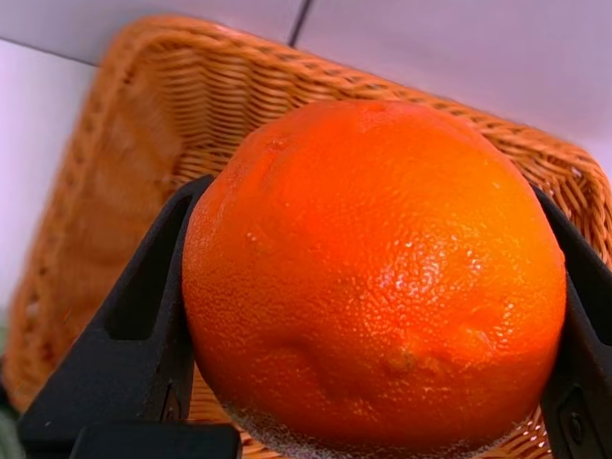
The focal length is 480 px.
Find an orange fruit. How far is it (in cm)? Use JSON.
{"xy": [376, 275], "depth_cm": 6.8}
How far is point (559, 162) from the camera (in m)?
0.286
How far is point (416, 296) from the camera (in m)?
0.068
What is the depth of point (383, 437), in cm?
7.0
